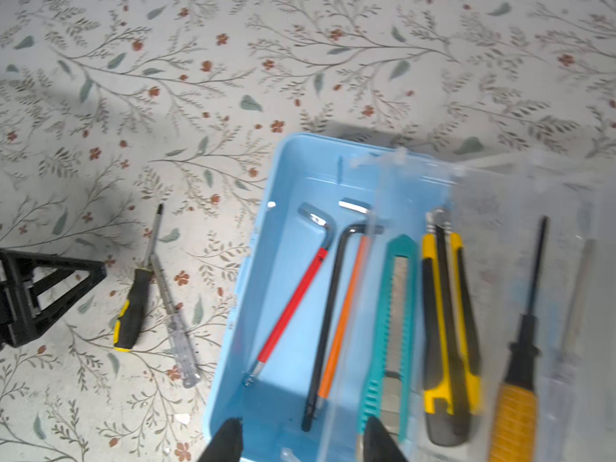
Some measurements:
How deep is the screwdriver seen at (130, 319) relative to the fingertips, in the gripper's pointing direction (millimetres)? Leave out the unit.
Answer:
199
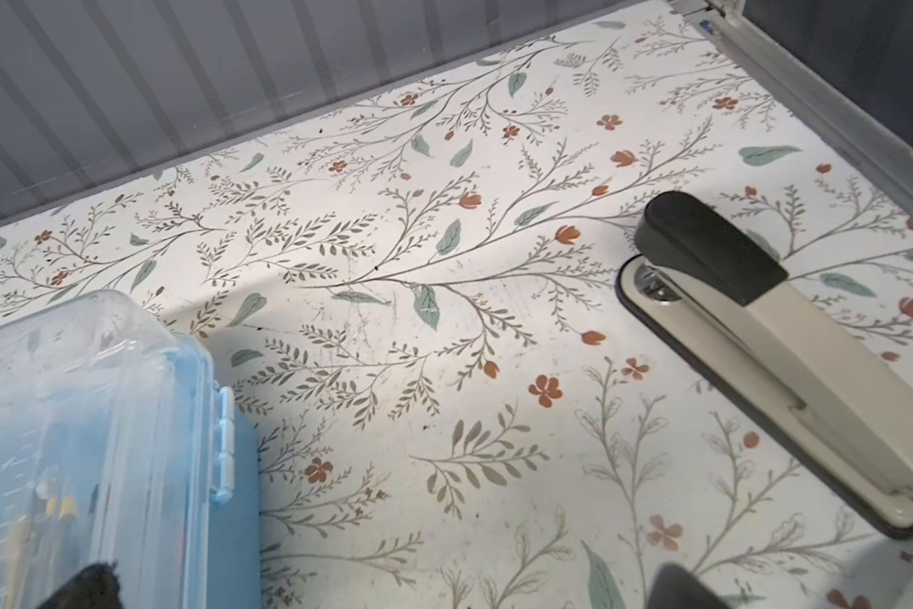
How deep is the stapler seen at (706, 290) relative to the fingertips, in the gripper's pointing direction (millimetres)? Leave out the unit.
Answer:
152
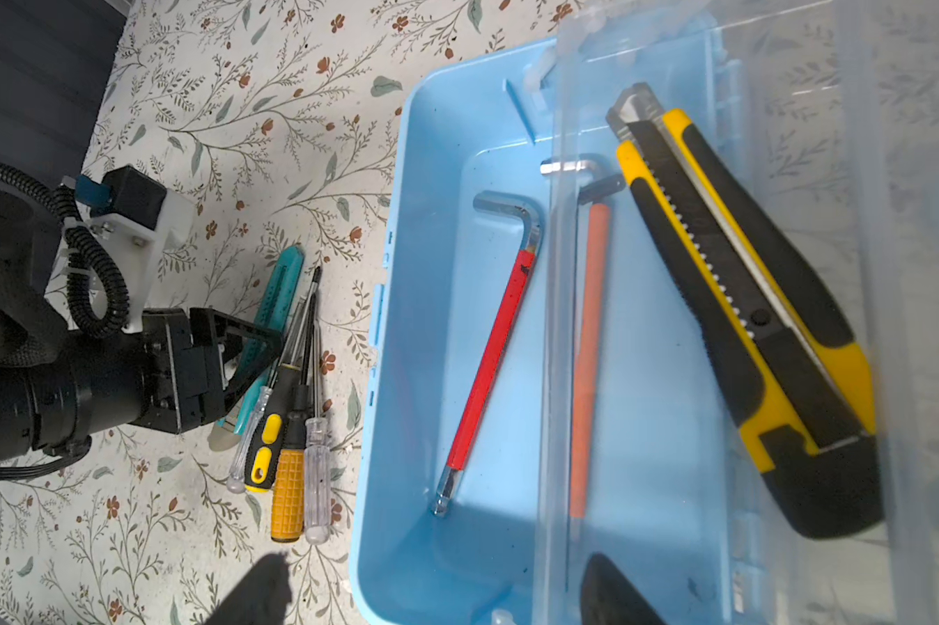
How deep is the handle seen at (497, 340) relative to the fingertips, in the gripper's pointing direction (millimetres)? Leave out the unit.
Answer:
178
